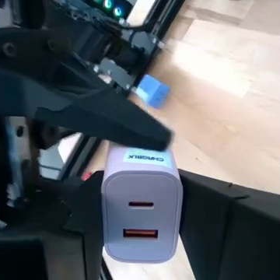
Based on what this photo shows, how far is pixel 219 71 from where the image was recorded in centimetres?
41.2

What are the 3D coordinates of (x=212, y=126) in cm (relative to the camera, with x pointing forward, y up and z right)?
(39.3, 1.9, 10.9)

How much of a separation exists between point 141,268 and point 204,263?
1.262 ft

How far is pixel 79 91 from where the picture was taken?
102 millimetres

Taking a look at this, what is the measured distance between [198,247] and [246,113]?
1.042 ft

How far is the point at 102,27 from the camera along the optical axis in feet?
1.51

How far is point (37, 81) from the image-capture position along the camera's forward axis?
9.6 centimetres

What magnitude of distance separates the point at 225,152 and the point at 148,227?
0.984ft

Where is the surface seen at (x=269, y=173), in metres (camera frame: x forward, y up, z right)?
(0.318, -0.041, 0.154)

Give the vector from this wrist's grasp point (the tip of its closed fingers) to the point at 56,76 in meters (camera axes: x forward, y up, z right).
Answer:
(0.007, 0.049, -0.040)

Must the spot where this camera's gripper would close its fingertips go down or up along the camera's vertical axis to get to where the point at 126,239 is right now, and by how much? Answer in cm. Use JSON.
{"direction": "down", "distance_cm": 1.8}

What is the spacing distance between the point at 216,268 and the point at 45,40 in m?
0.11

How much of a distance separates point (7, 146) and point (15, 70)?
0.155 ft

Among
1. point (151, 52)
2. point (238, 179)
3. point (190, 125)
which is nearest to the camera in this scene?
point (238, 179)

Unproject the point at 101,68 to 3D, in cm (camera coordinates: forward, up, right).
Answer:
(57.7, 16.6, -9.0)

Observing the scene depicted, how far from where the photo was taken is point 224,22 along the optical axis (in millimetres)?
432

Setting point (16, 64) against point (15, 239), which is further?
point (16, 64)

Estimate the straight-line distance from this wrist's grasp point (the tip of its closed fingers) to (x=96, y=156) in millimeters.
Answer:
504

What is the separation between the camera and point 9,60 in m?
0.10

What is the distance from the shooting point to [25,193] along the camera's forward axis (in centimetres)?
13.8

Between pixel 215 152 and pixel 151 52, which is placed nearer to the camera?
pixel 215 152

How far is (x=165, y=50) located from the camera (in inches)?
20.72

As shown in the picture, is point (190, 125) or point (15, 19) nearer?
point (15, 19)

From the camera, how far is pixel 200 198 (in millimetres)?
77

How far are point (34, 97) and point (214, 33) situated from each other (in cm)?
41.8

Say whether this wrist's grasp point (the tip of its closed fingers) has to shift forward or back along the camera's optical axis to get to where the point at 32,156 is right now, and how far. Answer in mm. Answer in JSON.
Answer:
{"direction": "forward", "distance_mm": 30}

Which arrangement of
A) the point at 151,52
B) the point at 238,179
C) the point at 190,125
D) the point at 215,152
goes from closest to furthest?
1. the point at 238,179
2. the point at 215,152
3. the point at 190,125
4. the point at 151,52
